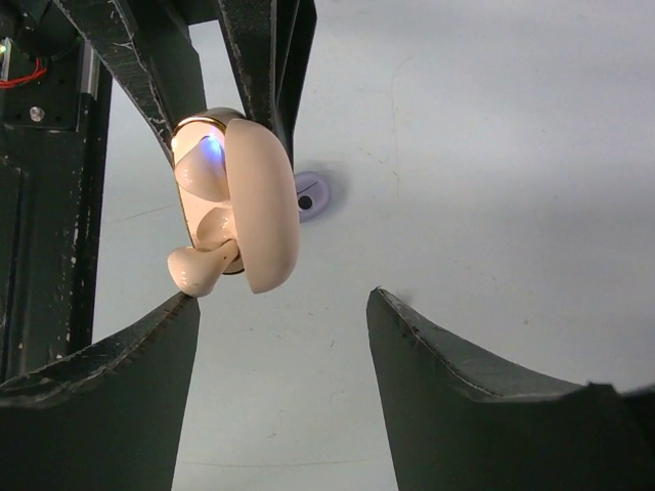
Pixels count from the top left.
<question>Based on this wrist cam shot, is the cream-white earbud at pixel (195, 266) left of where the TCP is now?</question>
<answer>Yes</answer>
